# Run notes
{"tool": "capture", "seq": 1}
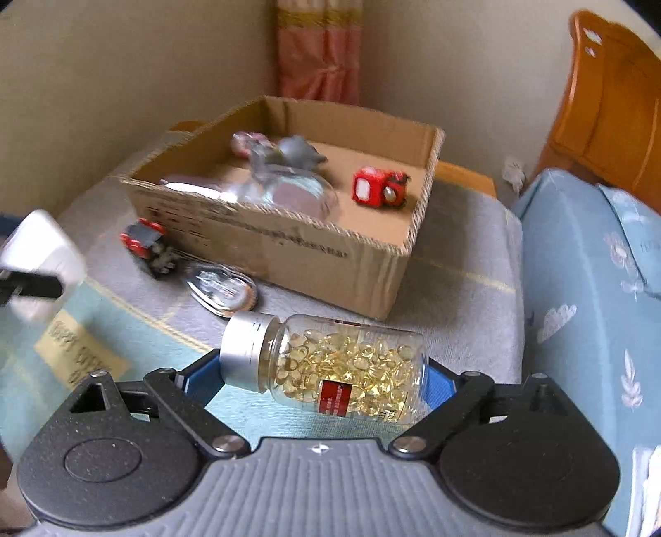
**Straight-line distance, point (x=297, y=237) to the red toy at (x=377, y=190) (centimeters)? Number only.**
11.9

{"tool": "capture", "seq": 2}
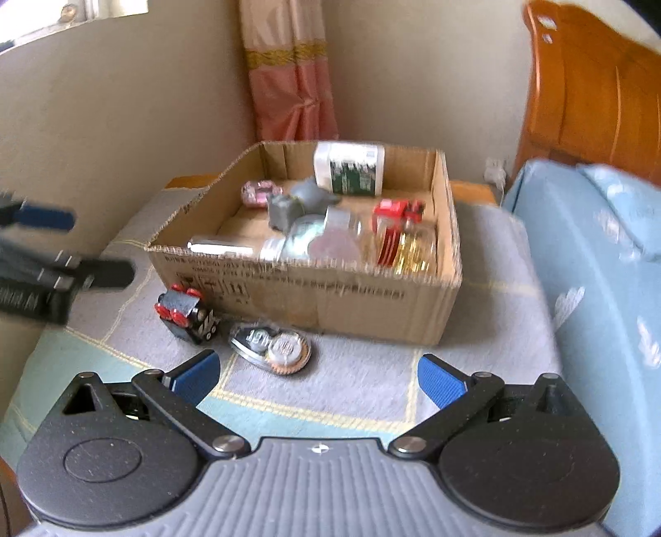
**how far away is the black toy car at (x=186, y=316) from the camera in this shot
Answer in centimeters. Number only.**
22.3

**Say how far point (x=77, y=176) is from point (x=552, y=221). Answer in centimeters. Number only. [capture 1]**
106.7

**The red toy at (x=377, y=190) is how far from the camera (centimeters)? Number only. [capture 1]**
27.5

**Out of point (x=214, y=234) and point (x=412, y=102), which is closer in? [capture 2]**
point (x=214, y=234)

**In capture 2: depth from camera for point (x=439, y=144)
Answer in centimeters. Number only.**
104.5

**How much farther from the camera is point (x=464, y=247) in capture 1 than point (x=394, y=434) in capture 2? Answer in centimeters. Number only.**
10.2

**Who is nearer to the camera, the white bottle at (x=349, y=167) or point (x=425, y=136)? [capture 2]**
white bottle at (x=349, y=167)

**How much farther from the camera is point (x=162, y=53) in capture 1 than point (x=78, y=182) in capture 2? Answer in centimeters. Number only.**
5.4

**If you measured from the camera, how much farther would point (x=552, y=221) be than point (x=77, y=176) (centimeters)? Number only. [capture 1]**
27.7

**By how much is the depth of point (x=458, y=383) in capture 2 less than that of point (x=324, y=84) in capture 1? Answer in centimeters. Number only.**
65.1

